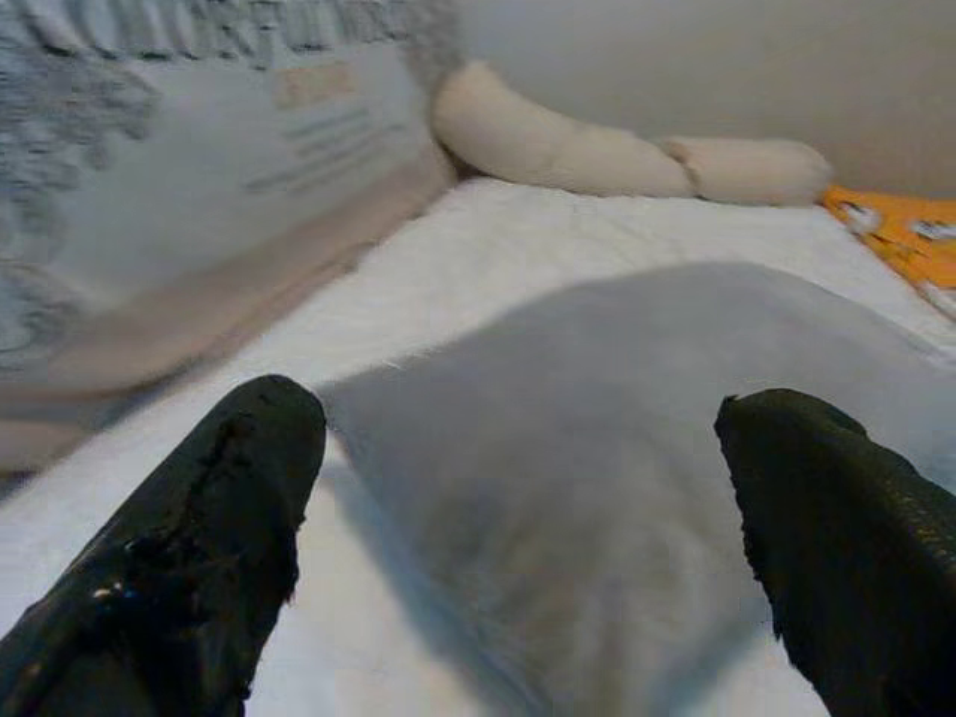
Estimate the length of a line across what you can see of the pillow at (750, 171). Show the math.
Actual size ~ 25.3 cm
Edges: (685, 170), (832, 173)
Size in the image = sqrt((832 - 685)**2 + (173 - 170)**2) = 147 px
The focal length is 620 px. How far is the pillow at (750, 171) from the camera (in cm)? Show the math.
Depth = focal length * actual size / size in the image = 620 * 25.3 / 147 = 106.7 cm
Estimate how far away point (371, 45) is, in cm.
85.9
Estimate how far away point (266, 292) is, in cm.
63.3
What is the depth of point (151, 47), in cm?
51.8
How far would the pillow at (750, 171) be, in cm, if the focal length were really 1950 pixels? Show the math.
Depth = focal length * actual size / size in the image = 1950 * 25.3 / 147 = 335.6 cm
